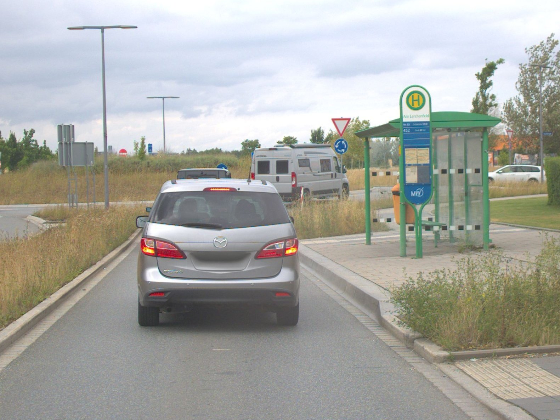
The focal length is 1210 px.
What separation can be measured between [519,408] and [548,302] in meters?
3.00

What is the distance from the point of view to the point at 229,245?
12163 millimetres

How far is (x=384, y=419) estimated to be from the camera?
8.03 m

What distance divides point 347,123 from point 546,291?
117 ft

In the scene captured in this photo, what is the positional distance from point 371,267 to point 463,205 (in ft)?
18.2

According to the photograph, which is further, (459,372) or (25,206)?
(25,206)

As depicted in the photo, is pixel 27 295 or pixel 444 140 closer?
pixel 27 295

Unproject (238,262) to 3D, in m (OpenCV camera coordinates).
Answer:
(-0.42, 0.53, 12.34)

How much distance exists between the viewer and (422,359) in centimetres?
1079

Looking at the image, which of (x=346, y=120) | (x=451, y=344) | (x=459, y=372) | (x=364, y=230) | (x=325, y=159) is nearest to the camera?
(x=459, y=372)

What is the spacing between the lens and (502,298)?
10814 mm

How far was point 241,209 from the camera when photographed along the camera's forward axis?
12.5m

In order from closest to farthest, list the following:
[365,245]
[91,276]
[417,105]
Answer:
1. [91,276]
2. [417,105]
3. [365,245]

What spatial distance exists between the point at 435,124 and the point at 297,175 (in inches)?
1098

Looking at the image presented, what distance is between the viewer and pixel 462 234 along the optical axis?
2472 centimetres

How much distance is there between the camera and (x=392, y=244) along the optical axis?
2606 centimetres

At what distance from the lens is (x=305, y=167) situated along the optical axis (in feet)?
159

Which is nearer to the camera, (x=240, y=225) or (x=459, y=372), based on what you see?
(x=459, y=372)

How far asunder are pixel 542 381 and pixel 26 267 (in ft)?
30.5

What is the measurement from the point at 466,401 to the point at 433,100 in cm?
1275

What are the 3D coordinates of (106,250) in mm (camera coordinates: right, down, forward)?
(-3407, 782, 23743)

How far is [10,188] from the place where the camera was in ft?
201

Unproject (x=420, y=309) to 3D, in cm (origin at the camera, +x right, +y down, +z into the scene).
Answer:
(129, 91, 1115)
